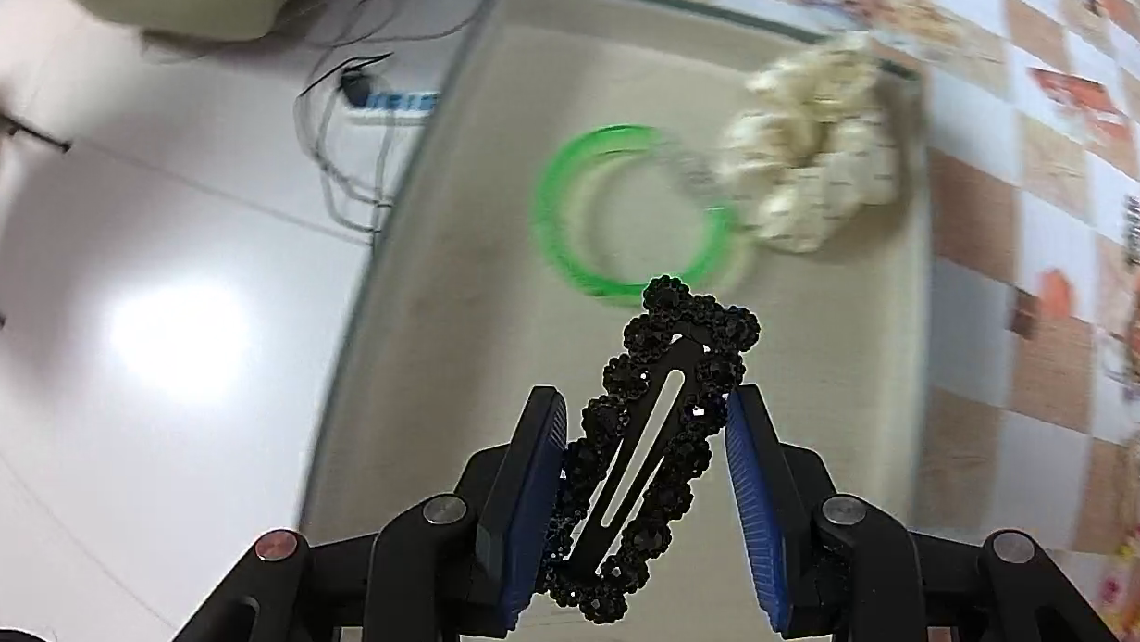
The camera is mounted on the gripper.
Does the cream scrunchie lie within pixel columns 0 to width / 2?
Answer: No.
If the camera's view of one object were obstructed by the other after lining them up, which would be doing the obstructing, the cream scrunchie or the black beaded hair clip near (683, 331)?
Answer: The black beaded hair clip.
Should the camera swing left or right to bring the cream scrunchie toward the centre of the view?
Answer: Right.
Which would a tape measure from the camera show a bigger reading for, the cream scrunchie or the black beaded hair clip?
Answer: The cream scrunchie.
